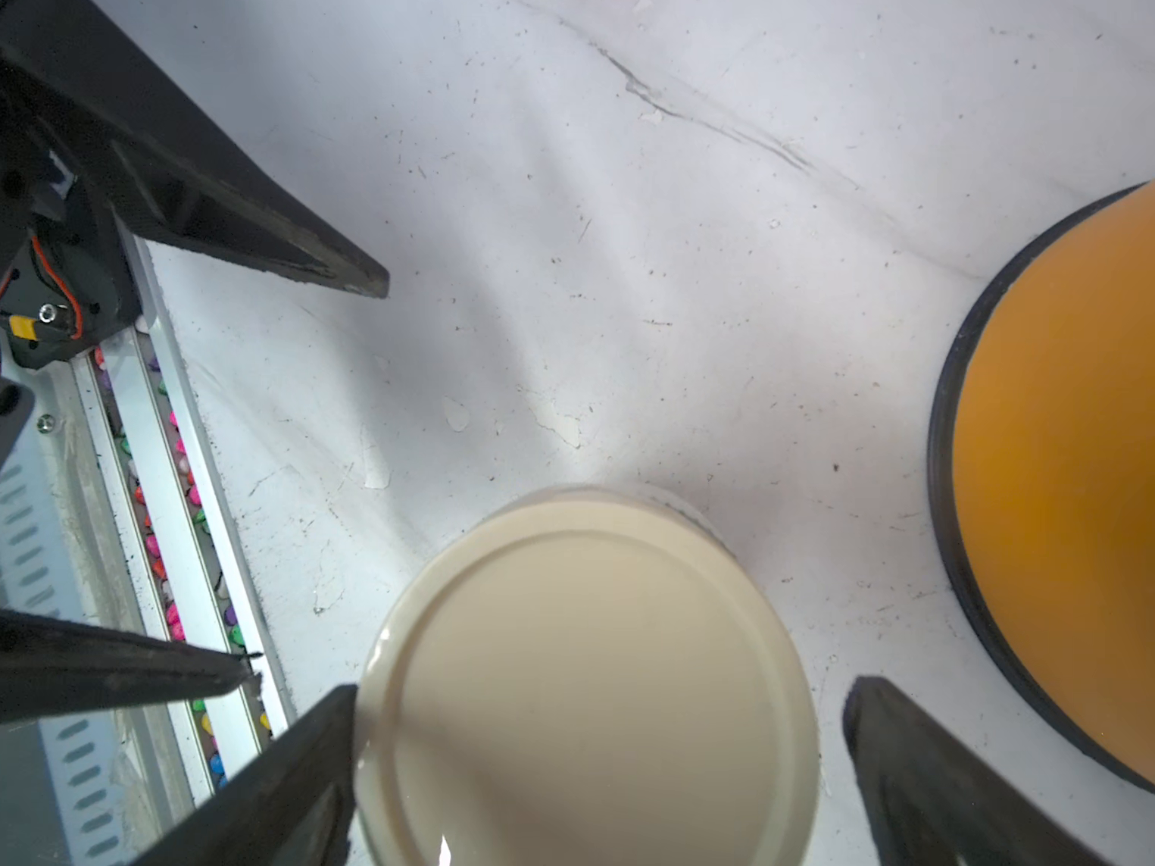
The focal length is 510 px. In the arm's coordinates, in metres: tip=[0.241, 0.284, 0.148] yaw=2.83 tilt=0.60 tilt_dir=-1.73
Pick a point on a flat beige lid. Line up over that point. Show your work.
Flat beige lid: pixel (586, 684)
Going straight down, the gripper lands at: (606, 711)
Gap right in the picture ≈ -0.003 m
Gap up in the picture ≈ 0.007 m
Picture right, in the arm's axes = (cos(yaw), sin(yaw)) = (cos(2.83), sin(2.83)) = (-0.952, 0.307)
Picture up, in the arm's axes = (-sin(yaw), cos(yaw)) = (-0.307, -0.952)
Move = gap right × picture right + gap up × picture up = -0.003 × (-0.952, 0.307) + 0.007 × (-0.307, -0.952) = (0.001, -0.008) m
Target = tip + move = (0.241, 0.284) + (0.001, -0.008) = (0.242, 0.276) m
Distance to move = √(0.001² + (-0.008)²) = 0.008 m
Lined up before the move (within 0.02 m)? 0.008 < 0.02, so yes
